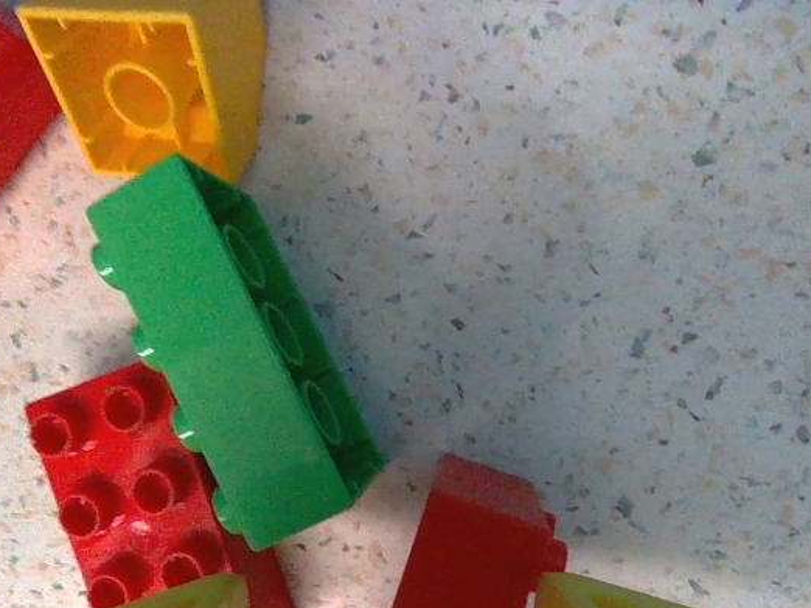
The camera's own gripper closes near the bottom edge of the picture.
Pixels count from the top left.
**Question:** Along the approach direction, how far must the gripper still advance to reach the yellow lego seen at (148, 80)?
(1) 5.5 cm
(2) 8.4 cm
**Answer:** (1)

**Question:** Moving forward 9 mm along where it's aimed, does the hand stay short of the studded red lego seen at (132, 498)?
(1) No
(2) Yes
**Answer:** (2)

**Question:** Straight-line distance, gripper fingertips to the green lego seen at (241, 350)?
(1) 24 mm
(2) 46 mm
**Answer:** (2)

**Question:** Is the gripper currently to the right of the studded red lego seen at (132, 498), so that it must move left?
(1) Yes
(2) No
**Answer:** (1)

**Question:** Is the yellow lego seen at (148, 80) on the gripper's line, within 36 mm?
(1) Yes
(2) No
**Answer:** (2)

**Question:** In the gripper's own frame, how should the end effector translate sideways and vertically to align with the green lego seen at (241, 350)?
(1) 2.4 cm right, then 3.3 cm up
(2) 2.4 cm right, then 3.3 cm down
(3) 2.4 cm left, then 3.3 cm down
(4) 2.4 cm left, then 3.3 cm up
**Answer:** (4)

